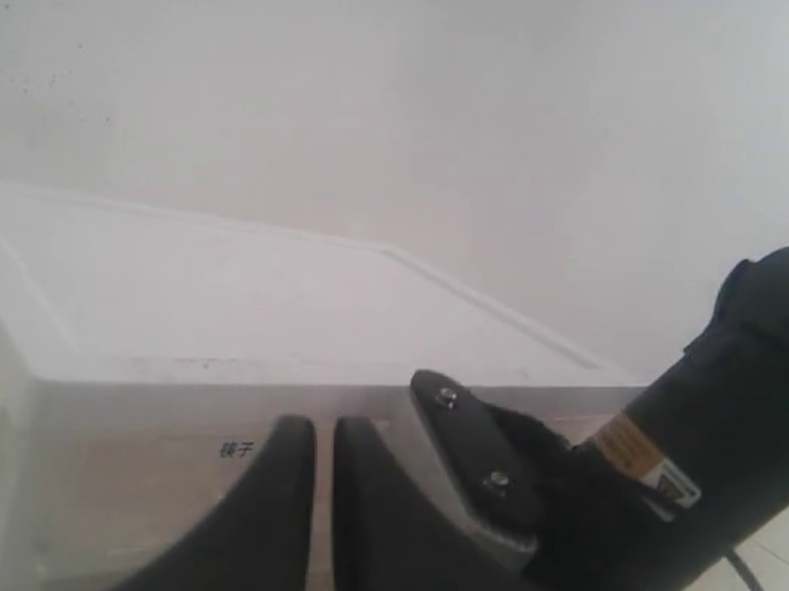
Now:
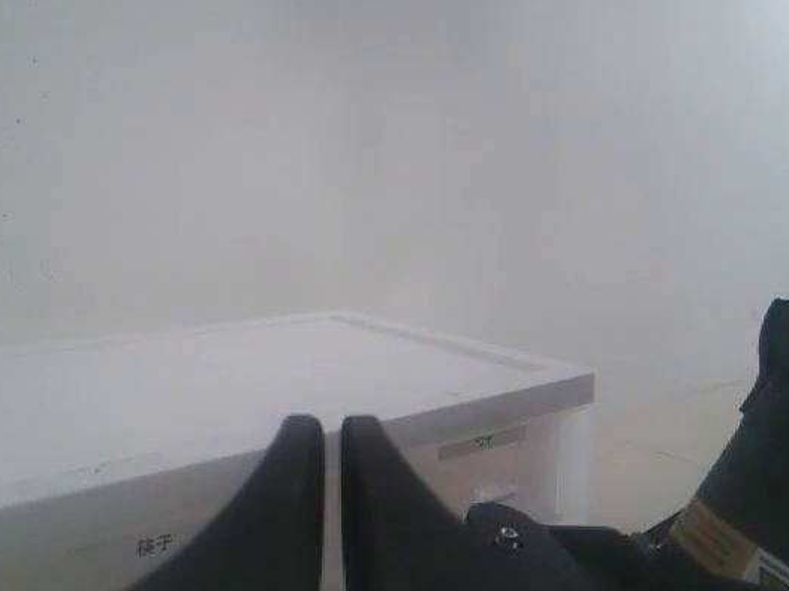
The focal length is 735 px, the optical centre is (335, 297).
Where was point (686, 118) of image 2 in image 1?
[748, 143]
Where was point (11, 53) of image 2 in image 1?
out of view
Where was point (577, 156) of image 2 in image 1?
[634, 152]
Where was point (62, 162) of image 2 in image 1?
[153, 28]
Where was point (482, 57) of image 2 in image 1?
[575, 31]
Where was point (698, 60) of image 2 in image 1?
[777, 89]
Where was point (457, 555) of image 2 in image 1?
on the gripper
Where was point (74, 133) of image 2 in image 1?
[171, 3]
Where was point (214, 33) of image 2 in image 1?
out of view
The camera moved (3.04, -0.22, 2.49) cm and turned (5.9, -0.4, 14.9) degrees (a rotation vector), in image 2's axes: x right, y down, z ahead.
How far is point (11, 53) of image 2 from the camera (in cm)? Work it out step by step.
Same point in image 1: out of view, so can't triangulate
Depth by eye ≈ 52.6 cm
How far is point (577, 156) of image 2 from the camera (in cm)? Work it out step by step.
Same point in image 1: (634, 152)
Lens distortion: small
Corrected for the turn = (634, 152) rotated by (-5.9, 0.4, -14.9) degrees = (597, 157)
Parallax in x = 597 − 577 = 20 px
Pixels from centre = 597 − 335 = 262 px
Depth = (focal length × move right − pixels from centre × move ahead) / parallax = (735 × 3.04 − 262 × 2.49) / 20 = (2234.4 − 652.38) / 20 = 1582.02 / 20 = 79.1 cm
